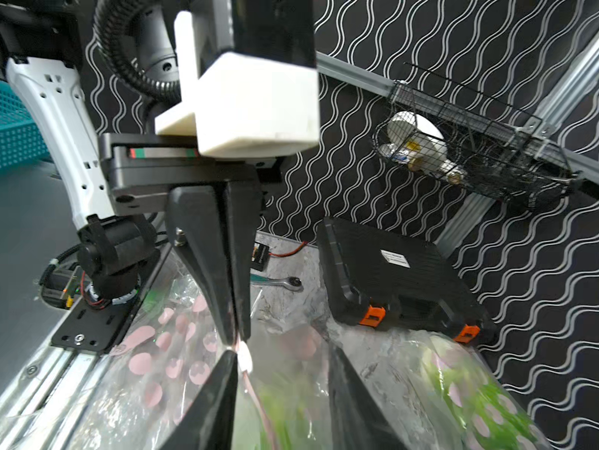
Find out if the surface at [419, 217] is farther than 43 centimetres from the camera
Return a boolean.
true
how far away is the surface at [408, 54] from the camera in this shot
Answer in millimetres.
507 millimetres
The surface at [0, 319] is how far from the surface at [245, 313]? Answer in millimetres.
421 millimetres
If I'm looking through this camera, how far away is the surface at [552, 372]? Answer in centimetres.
50.3 centimetres
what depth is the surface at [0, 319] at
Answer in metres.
0.316 metres
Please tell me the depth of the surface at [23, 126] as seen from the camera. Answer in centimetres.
49.3 centimetres
